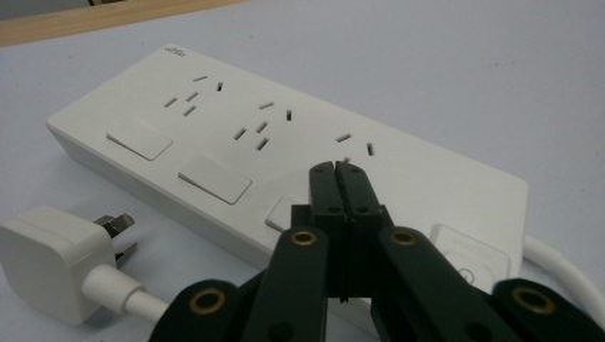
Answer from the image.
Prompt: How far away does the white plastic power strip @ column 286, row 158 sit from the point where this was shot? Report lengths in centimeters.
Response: around 14.0cm

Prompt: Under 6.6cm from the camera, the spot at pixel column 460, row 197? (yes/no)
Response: no

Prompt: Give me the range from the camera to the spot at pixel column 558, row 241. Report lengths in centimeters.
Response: around 14.6cm

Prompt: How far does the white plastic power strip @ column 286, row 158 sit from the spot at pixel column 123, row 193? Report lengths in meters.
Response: around 0.085m

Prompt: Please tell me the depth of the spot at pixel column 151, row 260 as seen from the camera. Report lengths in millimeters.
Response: around 134mm

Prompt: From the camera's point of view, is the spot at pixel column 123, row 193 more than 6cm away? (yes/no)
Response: yes

